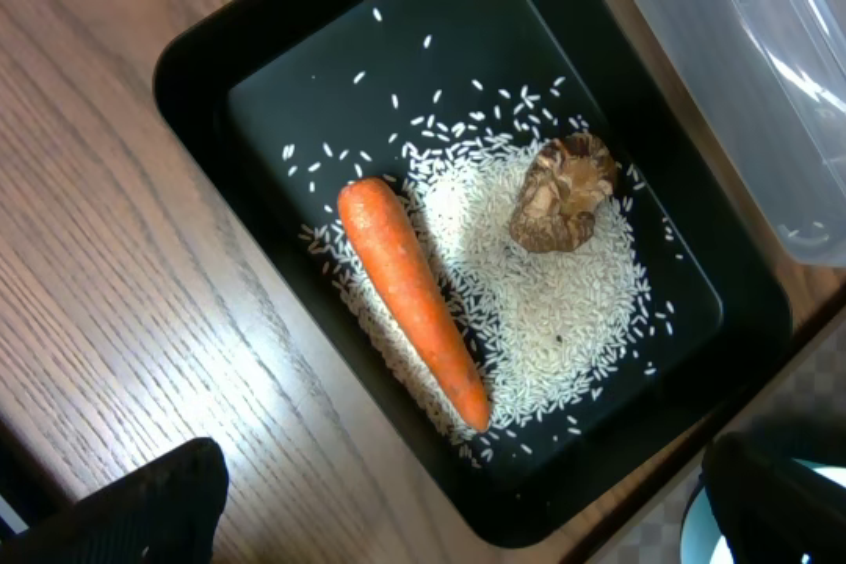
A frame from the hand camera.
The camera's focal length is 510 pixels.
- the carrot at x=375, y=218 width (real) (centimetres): 2.4
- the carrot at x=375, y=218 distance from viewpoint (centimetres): 22.5
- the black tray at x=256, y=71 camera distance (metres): 0.244
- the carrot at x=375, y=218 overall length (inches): 5.2
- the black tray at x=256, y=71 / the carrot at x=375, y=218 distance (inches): 3.8
